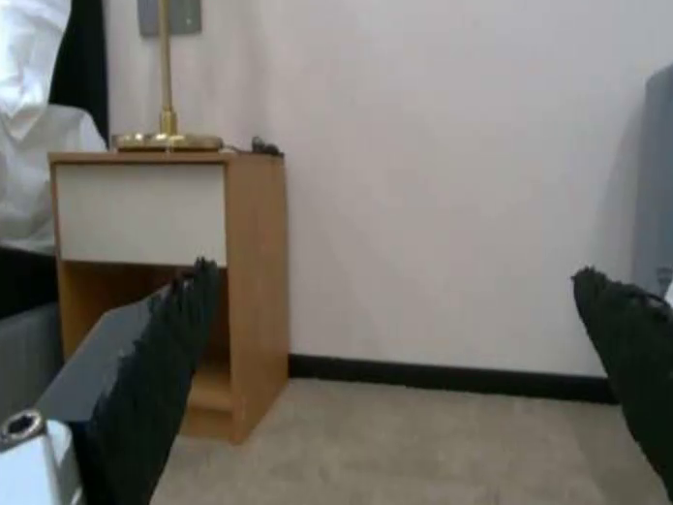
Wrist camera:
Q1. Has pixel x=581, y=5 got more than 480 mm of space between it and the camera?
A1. yes

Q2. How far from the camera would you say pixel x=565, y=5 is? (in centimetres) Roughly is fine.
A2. Roughly 105 cm.

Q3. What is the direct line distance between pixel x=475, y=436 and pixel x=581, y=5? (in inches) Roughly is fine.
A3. My estimate is 30 in.

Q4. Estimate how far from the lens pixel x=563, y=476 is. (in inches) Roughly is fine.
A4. Pixel x=563, y=476 sits about 33 in away.

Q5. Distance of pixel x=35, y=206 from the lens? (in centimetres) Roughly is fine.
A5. Approximately 102 cm.

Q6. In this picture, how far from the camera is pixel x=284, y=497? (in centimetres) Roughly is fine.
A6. About 81 cm.

